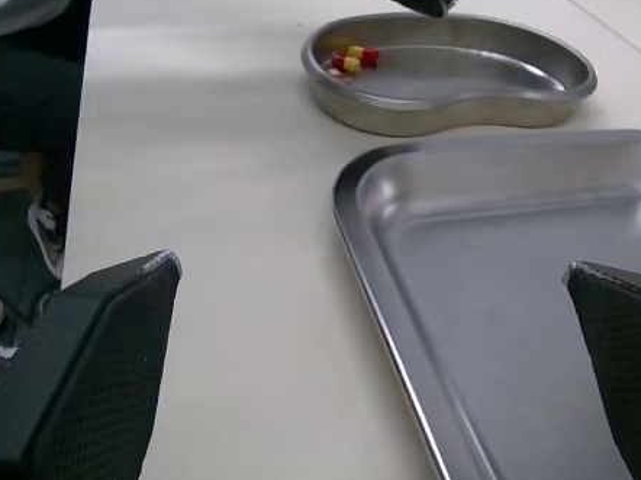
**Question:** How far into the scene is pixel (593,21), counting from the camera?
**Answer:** 48.0 cm.

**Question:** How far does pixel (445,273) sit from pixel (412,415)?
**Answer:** 6.9 cm.

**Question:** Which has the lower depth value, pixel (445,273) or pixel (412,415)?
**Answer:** Pixel (412,415).

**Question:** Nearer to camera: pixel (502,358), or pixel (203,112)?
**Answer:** Pixel (502,358).

